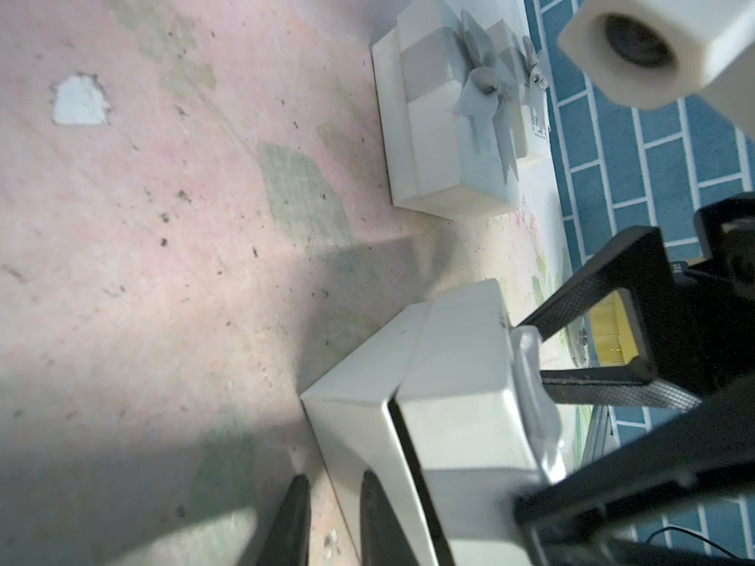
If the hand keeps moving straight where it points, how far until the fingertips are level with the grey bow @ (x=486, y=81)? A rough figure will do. That'd be 98 mm.
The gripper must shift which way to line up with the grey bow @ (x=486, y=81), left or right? It's right for the grey bow @ (x=486, y=81).
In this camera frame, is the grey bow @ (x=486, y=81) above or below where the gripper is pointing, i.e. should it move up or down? Move up in the image.
